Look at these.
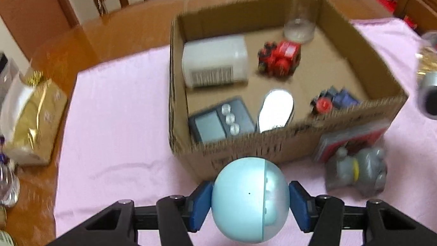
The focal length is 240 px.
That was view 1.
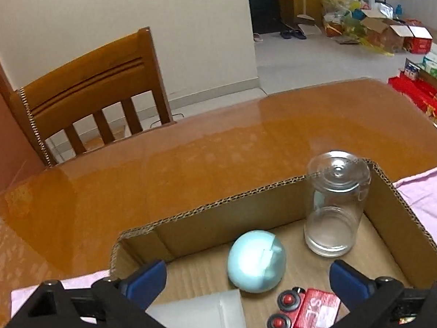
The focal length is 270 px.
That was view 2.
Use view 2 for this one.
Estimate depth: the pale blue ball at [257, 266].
About 221 mm from the camera.
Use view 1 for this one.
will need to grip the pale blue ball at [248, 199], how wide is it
Around 47 mm across.
